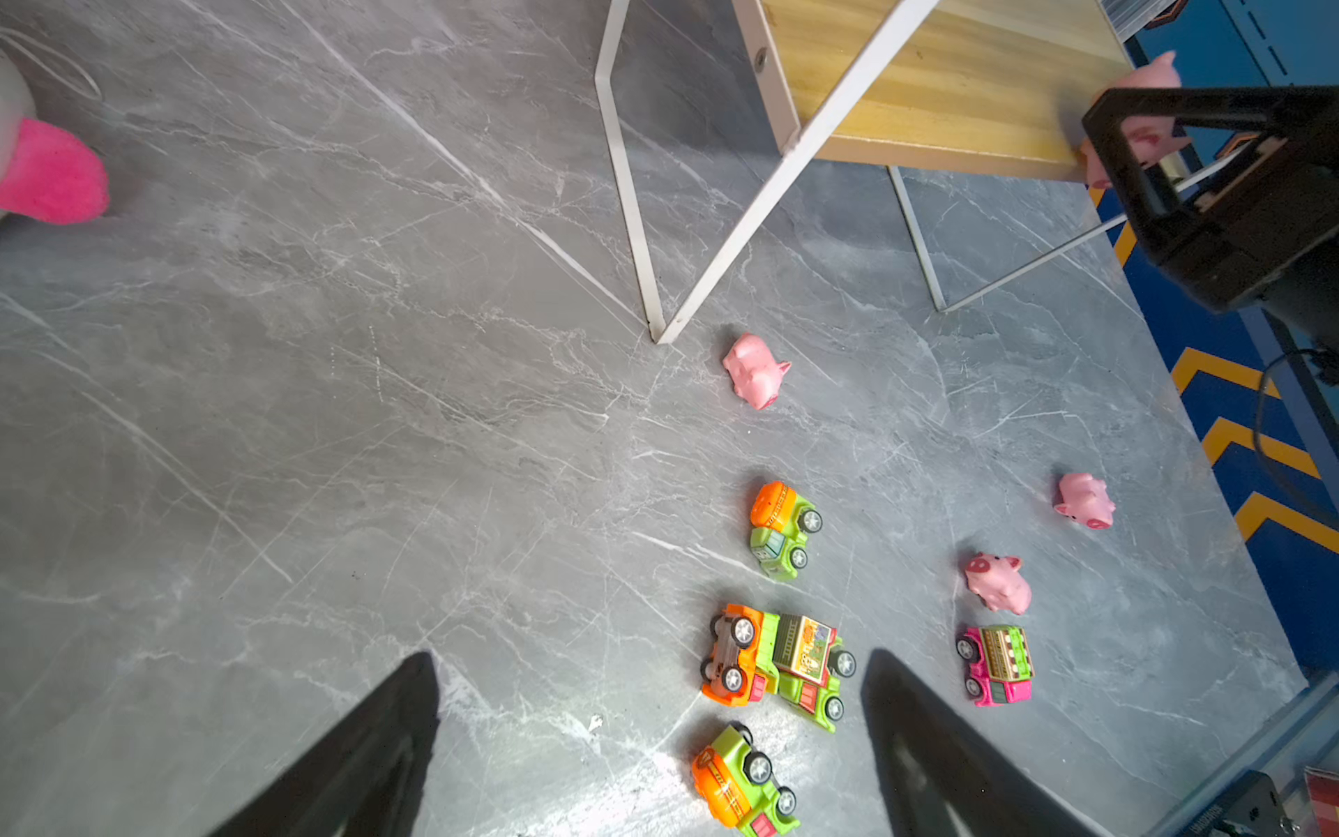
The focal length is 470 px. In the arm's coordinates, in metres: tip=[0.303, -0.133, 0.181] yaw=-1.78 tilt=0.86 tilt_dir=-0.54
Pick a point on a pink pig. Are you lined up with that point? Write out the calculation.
Pink pig: at (750, 364)
Spot straight below the gripper: (541, 619)
Gap right in the picture ≈ 0.118 m
Gap up in the picture ≈ 0.142 m
Picture right, in the arm's axes = (cos(yaw), sin(yaw)) = (cos(-1.78), sin(-1.78)) = (-0.208, -0.978)
Picture up, in the arm's axes = (-sin(yaw), cos(yaw)) = (0.978, -0.208)
Move = gap right * picture right + gap up * picture up = 0.118 * (-0.208, -0.978) + 0.142 * (0.978, -0.208) = (0.114, -0.145) m
Target = tip + move = (0.303, -0.133) + (0.114, -0.145) = (0.417, -0.278) m
Distance to move = sqrt(0.114^2 + (-0.145)^2) = 0.184 m
Lined up (within 0.02 m)? 0.184 >= 0.02, so no
